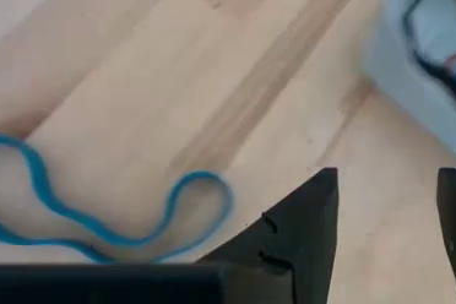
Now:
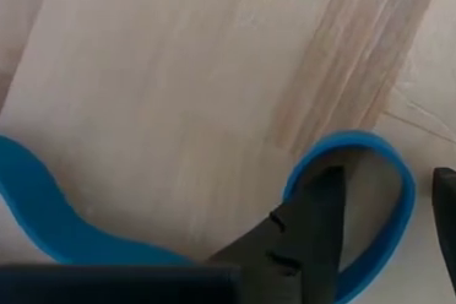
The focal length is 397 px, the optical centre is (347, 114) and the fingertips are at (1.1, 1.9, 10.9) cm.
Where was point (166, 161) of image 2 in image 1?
[114, 172]
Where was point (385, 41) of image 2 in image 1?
[234, 137]
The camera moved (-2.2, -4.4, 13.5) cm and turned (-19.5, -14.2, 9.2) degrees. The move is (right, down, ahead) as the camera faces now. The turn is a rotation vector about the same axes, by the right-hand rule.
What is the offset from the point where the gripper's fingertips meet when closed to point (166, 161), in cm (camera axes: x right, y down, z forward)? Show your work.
Match in image 1: (114, 172)
Lens distortion: small
Without the rotation = (114, 172) rotated by (19.5, 14.2, -9.2) degrees = (233, 62)
Shift in y = 62 - 161 = -99 px
Pixels from centre = 62 - 114 = -52 px
Depth = (focal length * move down - pixels from centre * move ahead) / shift = (397 * (-4.4) - (-52) * 13.5) / (-99) = (-1746.8 - (-702)) / (-99) = -1044.8 / (-99) = 10.6 cm
Right of the camera = (x - centre x) * depth / focal length = (166 - 347) * 10.6 / 397 = -4.8 cm
Down from the camera = (y - centre y) * depth / focal length = (161 - 114) * 10.6 / 397 = 1.3 cm
From the fingertips = (right, down, depth) - fingertips = (-4.8, 1.3, 10.6) - (1.1, 1.9, 10.9) = (-5.9, -0.6, -0.3) cm
Between the fingers? no
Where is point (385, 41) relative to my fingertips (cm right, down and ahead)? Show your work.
Match in image 1: (234, 137)
Lens distortion: small
Without the rotation = (234, 137) rotated by (19.5, 14.2, -9.2) degrees = (328, 11)
Shift in x = 328 - 385 = -57 px
Pixels from centre = 328 - 347 = -19 px
Depth = (focal length * move right - pixels from centre * move ahead) / shift = (397 * (-2.2) - (-19) * 13.5) / (-57) = (-873.4 - (-256.5)) / (-57) = -616.9 / (-57) = 10.8 cm
Right of the camera = (x - centre x) * depth / focal length = (385 - 347) * 10.8 / 397 = 1.0 cm
Down from the camera = (y - centre y) * depth / focal length = (41 - 114) * 10.8 / 397 = -2.0 cm
From the fingertips = (right, down, depth) - fingertips = (1.0, -2.0, 10.8) - (1.1, 1.9, 10.9) = (-0.1, -3.9, -0.1) cm
Between the fingers? no
